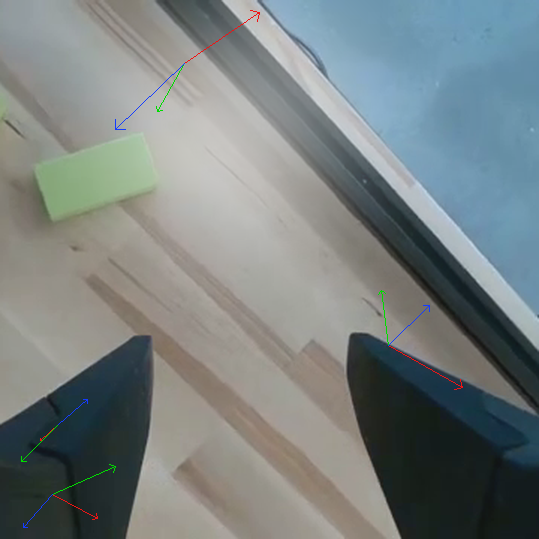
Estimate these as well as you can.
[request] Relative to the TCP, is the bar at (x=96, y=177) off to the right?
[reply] No.
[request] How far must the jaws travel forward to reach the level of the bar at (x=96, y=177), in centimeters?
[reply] Approx. 16 centimetres.
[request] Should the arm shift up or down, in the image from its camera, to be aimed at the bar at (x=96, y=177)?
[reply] Up.
